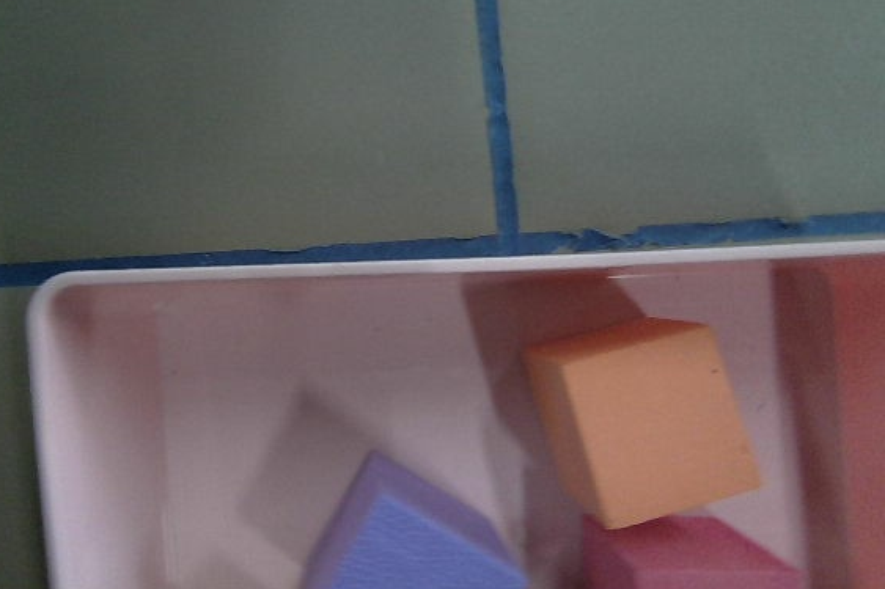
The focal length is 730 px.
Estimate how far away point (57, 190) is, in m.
0.322
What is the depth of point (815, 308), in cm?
33.4
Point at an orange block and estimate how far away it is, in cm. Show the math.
Pixel: (649, 440)
Endpoints: (552, 446), (730, 390)
Span in pixels = sqrt((730 - 552)**2 + (446 - 390)**2) = 187 px
Real span ~ 7.5 cm
Distance = focal length * real span / span in pixels = 730 * 7.5 / 187 = 29.3 cm
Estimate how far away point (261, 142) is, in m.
0.327
